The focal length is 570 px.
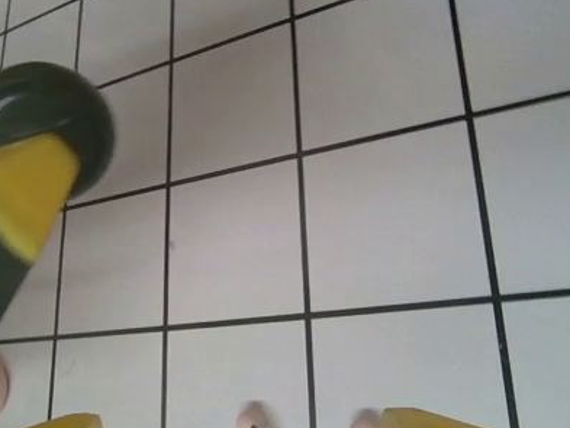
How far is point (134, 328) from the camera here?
378mm

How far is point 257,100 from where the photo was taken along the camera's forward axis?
1.266 ft

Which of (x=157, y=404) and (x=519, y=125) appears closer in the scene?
(x=519, y=125)

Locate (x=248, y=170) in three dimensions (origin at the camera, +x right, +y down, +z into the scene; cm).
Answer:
(-2.4, -2.8, 37.4)

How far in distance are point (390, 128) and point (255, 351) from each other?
15.2 centimetres

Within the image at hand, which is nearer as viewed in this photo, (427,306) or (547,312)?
(547,312)

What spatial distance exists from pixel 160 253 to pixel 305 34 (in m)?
0.176

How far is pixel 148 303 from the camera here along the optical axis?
0.378 meters

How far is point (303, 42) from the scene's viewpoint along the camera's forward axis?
38.3 centimetres

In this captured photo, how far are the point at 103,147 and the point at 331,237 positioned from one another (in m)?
0.172

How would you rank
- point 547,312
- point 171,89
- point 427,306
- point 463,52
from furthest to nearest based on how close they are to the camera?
1. point 171,89
2. point 463,52
3. point 427,306
4. point 547,312

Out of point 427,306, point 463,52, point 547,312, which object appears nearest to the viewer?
point 547,312

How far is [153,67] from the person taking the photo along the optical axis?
437 mm

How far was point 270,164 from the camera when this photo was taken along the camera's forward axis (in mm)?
368

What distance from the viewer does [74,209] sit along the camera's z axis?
0.431 m

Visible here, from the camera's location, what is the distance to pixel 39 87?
0.180 m

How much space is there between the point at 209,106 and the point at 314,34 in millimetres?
86

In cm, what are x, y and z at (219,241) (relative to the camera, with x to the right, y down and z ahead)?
(-4.3, 1.8, 36.8)

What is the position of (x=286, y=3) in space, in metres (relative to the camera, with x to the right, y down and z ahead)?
(0.000, -0.144, 0.399)

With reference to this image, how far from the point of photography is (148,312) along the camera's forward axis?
0.376 m

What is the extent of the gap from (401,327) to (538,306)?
0.066 metres

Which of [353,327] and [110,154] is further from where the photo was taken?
[353,327]

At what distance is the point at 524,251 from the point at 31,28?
46.5 cm
